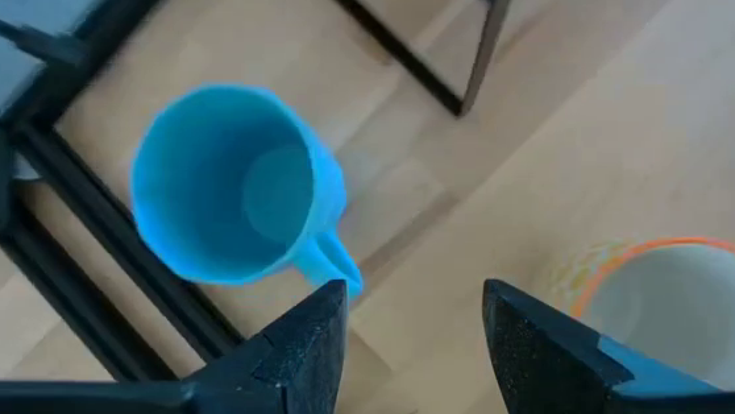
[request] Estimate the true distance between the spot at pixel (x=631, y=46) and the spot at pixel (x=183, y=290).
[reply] I get 12.3 inches.
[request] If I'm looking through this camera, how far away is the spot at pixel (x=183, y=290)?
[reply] Approximately 10.6 inches.
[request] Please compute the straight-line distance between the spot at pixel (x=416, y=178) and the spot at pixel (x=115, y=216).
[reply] Best guess: 7.6 inches.
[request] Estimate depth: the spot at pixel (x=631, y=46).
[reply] The spot at pixel (x=631, y=46) sits about 9.9 inches away.
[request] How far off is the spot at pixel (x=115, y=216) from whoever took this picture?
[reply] The depth is 10.8 inches.
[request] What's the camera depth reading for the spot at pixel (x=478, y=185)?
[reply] The camera is 10.3 inches from the spot at pixel (x=478, y=185).
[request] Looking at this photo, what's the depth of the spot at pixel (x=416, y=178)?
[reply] 10.5 inches from the camera.
